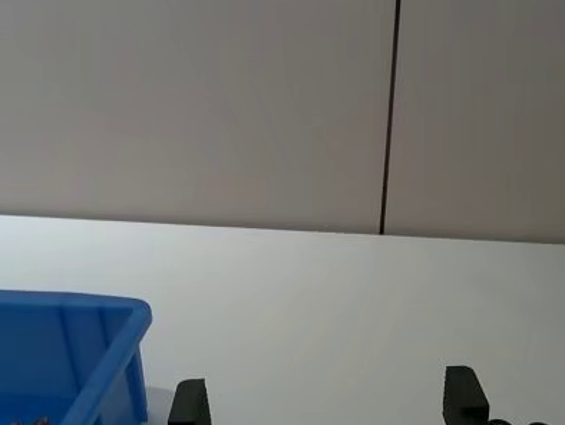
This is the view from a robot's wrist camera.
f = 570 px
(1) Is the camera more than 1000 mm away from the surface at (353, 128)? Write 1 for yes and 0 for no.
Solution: 0
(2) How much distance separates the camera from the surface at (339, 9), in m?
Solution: 0.489 m.
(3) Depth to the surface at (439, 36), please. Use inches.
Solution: 19.1 in.
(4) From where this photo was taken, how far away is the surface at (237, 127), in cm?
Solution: 54.4 cm.
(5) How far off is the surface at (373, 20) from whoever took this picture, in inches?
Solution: 19.2 in.
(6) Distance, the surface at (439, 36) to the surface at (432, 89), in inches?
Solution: 1.8 in.
